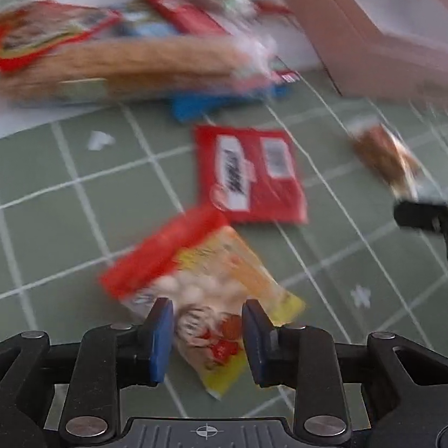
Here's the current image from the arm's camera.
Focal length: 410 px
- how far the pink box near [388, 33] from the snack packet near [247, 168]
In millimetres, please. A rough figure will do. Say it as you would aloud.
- one hundred fifty-one millimetres
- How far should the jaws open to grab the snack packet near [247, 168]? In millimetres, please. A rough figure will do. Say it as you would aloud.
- sixty millimetres
